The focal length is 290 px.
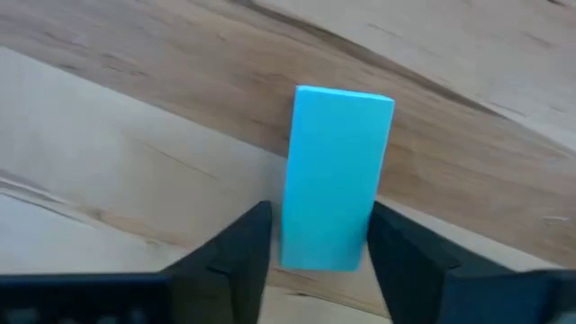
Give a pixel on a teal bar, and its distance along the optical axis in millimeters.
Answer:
[333,175], 92 millimeters

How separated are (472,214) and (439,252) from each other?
57mm

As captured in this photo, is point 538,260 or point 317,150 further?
point 538,260

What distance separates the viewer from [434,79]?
0.095m

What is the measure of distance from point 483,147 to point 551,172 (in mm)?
29

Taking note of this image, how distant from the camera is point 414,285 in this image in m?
0.070

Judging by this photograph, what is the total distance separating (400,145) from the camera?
0.101m

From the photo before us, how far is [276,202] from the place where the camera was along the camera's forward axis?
4.19 inches

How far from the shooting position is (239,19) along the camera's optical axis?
88 millimetres

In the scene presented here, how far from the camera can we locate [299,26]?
3.50 inches

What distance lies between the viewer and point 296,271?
116mm

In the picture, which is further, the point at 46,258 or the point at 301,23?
the point at 46,258

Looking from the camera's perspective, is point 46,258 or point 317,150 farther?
point 46,258

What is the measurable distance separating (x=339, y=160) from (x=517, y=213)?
0.078 metres

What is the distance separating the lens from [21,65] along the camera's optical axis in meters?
0.089

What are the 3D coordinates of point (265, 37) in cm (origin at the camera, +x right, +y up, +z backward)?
(-0.9, 3.9, -8.9)

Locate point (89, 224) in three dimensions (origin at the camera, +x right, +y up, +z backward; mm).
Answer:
(-75, -22, -106)

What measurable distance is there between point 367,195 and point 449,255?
33 millimetres
